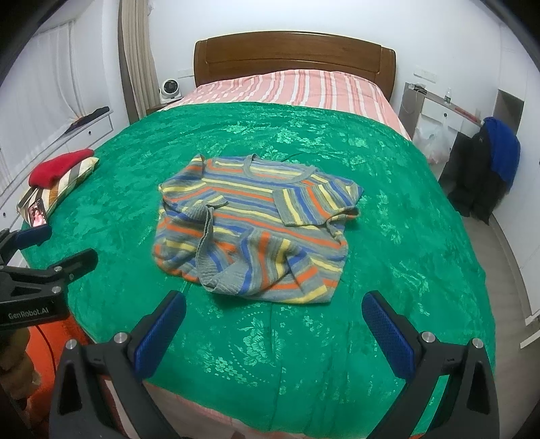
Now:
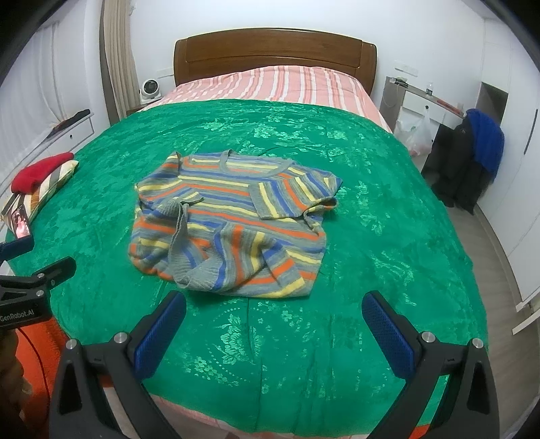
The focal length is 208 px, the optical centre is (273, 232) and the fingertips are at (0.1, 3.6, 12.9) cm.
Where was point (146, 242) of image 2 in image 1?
[171, 244]
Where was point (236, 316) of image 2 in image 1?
[259, 319]
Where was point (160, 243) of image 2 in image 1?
[185, 246]
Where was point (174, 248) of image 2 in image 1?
[202, 251]
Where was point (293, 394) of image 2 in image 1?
[309, 396]
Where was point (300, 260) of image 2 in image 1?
[323, 268]
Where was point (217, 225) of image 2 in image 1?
[243, 230]
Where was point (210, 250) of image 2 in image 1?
[235, 255]
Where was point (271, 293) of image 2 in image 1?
[295, 299]
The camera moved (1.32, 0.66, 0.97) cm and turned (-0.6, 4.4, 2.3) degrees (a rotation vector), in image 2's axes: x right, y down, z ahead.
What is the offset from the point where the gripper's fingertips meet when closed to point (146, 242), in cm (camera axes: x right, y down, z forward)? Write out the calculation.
Match in image 1: (171, 244)
Lens distortion: too large to triangulate
Estimated depth ~ 26.8 cm
Right of the camera ~ -18.8 cm
Down from the camera ~ 1.6 cm
From the fingertips = (right, down, depth) - fingertips = (-18.8, 1.6, 26.8) - (0.1, 3.6, 12.9) = (-18.9, -2.0, 13.9) cm
Is that point where the fingertips would close? no
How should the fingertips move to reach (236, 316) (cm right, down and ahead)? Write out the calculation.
Match in image 1: (259, 319)
Lens distortion: too large to triangulate
Estimated depth ~ 24.5 cm
Right of the camera ~ -4.6 cm
Down from the camera ~ 10.6 cm
From the fingertips = (right, down, depth) - fingertips = (-4.6, 10.6, 24.5) - (0.1, 3.6, 12.9) = (-4.7, 7.0, 11.6) cm
Is that point where the fingertips would close? no
